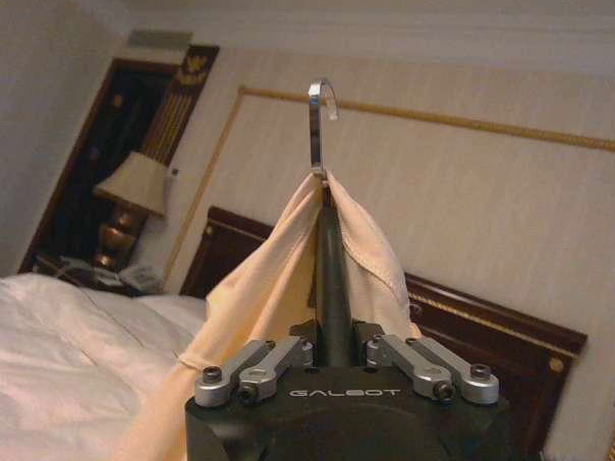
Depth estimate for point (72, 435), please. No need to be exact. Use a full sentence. The range from the camera to point (72, 435) is 0.7 metres.
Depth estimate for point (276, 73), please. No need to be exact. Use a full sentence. The range from the camera to point (276, 73) is 2.5 metres.
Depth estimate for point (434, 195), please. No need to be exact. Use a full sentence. The range from the camera to point (434, 195) is 1.9 metres.
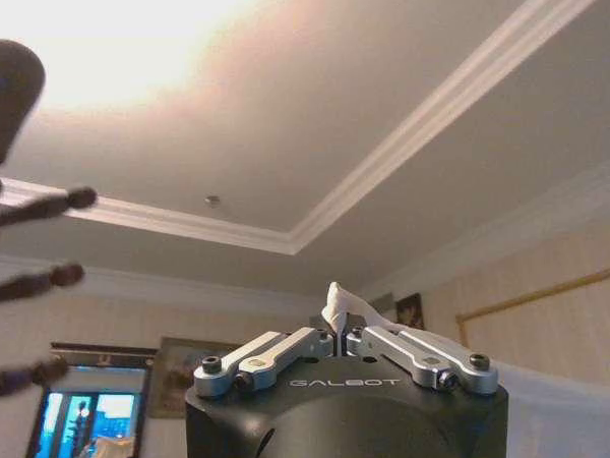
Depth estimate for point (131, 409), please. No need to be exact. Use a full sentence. The range from the camera to point (131, 409) is 2.8 metres.
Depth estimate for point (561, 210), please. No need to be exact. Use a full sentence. The range from the camera to point (561, 210) is 2.1 metres.
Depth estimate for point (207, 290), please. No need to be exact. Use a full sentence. The range from the camera to point (207, 290) is 3.3 metres.
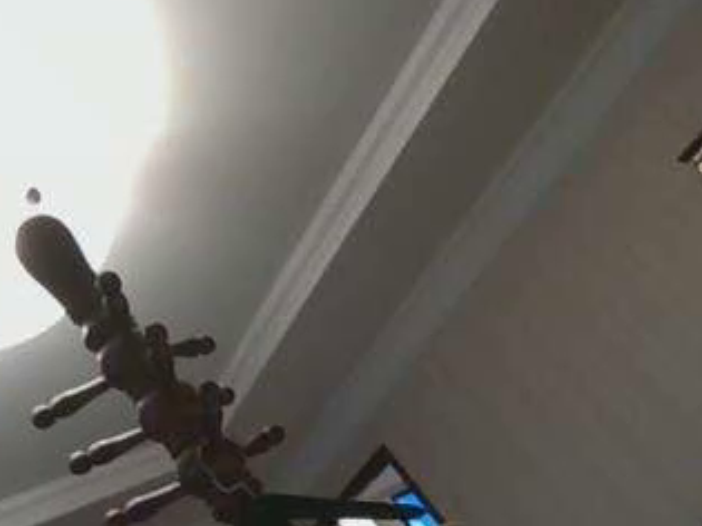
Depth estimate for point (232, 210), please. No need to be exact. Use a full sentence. The range from the camera to point (232, 210) is 3.2 metres.
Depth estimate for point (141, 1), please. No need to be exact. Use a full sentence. The range from the camera to point (141, 1) is 2.2 metres.
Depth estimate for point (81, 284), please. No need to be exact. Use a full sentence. The range from the camera to point (81, 284) is 1.2 metres.
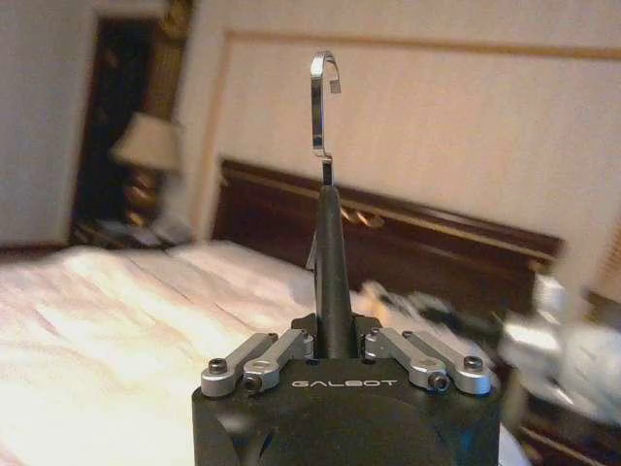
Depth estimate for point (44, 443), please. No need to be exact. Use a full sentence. The range from the camera to point (44, 443) is 0.7 metres.
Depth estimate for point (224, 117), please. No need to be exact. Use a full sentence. The range from the camera to point (224, 117) is 2.5 metres.
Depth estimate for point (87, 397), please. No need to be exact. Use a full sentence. The range from the camera to point (87, 397) is 0.8 metres.
